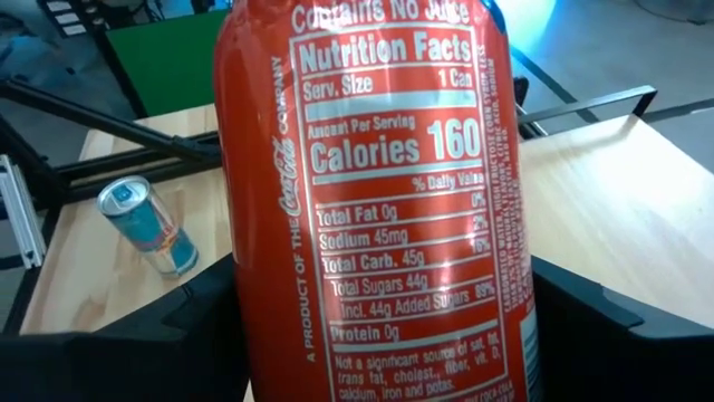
how to center the jaws on the nutrition label? left or right, up or down, how much
In centimetres, please. Format: JSON Count left and down as positive.
Answer: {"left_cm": 0.5, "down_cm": -3.4}
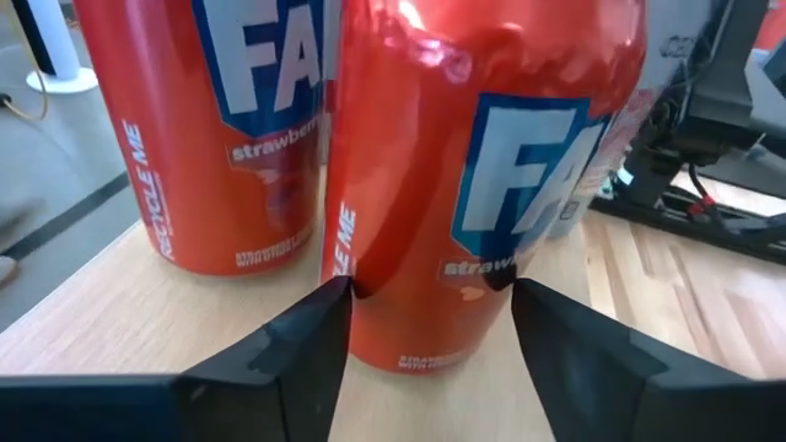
how to center the jaws on the strawberry fanta can at (478, 184)? left or right, up or down, how much
In centimetres, please. Format: JSON Use signs: + is left and down.
Answer: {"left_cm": -0.5, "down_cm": -3.8}
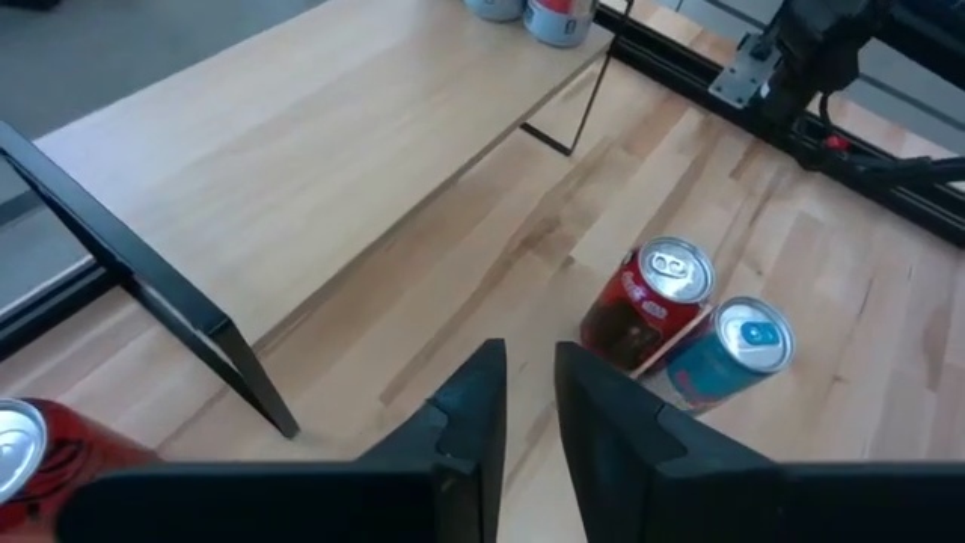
how to center the jaws on the blue can at (718, 361)? left or right, up or down, how much
In centimetres, please. Format: JSON Positive means left and down.
Answer: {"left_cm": -13.4, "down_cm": 9.8}
